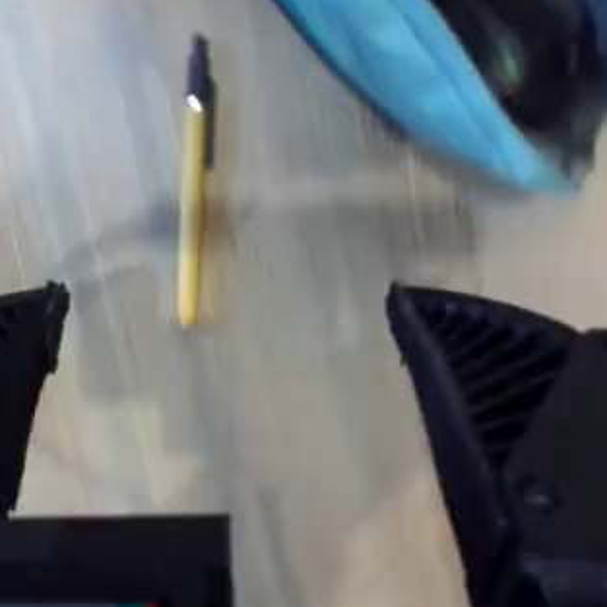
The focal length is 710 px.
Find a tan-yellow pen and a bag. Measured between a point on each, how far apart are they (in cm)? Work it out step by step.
Tan-yellow pen: pixel (198, 103), depth ≈ 34.9 cm
Bag: pixel (392, 14), depth ≈ 27.1 cm
Gap across the image ≈ 7.8 cm
Depth gap = 34.9 − 27.1 = 7.8 cm
Distance = √(gap across the image² + depth gap²) = √(7.8² + 7.8²) = 11.0 cm
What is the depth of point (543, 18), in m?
0.31
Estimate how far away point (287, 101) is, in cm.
35.5
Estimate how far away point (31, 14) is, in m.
0.36
